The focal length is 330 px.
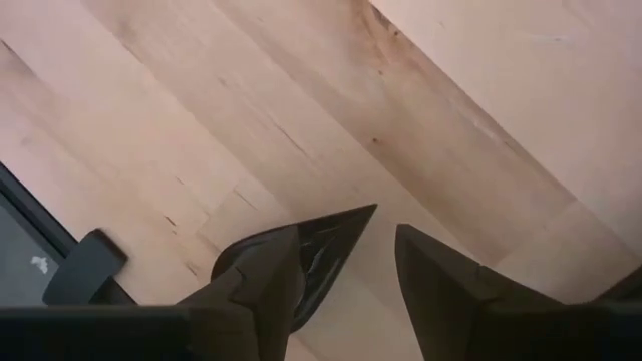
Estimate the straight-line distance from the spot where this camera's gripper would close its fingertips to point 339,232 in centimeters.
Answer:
3.2

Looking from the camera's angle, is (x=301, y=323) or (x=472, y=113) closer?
(x=472, y=113)

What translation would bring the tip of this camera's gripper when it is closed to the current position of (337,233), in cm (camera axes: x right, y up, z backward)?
(-0.2, -0.3, -3.2)

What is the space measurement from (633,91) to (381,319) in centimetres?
13.1

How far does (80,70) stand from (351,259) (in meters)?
0.162

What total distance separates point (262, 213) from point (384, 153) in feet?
0.204

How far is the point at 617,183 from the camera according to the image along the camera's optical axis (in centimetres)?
12.2

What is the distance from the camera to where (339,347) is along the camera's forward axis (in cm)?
15.5

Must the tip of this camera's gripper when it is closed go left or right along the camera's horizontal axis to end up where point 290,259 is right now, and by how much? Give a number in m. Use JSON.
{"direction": "left", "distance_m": 0.018}

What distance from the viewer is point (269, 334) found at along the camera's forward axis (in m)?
0.069

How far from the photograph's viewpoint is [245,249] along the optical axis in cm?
15.0

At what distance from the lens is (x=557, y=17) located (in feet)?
0.386

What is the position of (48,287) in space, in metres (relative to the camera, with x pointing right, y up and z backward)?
(-0.148, -0.057, -0.178)

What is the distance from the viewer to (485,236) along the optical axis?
13.4 centimetres

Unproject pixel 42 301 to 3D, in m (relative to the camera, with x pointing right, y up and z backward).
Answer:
(-0.155, -0.067, -0.182)

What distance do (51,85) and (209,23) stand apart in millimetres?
93

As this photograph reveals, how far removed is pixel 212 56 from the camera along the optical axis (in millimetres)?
147

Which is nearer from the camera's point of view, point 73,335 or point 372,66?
point 73,335

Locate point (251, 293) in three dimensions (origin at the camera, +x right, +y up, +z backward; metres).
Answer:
(-0.012, -0.021, -0.061)

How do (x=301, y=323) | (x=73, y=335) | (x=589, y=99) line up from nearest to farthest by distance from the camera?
1. (x=73, y=335)
2. (x=589, y=99)
3. (x=301, y=323)

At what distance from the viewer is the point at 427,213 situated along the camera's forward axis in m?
0.138

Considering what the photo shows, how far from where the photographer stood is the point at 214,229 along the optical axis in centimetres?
16.0

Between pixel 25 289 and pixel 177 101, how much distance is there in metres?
0.144

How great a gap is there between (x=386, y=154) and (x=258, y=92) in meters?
0.063

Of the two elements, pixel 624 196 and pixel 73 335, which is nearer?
pixel 73 335

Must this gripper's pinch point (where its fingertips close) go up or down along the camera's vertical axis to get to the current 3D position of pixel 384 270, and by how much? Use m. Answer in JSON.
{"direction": "down", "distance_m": 0.020}

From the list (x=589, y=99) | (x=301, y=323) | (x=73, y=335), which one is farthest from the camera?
(x=301, y=323)
